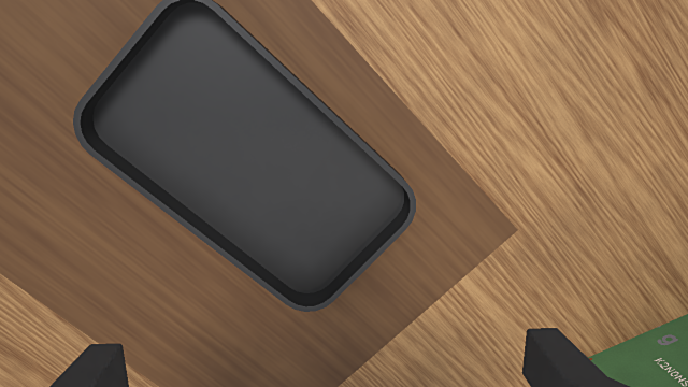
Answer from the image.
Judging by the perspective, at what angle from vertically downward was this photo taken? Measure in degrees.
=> 18
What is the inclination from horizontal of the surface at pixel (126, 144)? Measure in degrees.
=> 0
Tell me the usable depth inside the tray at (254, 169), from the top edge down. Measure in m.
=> 0.015
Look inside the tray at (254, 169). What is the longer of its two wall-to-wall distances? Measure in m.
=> 0.158
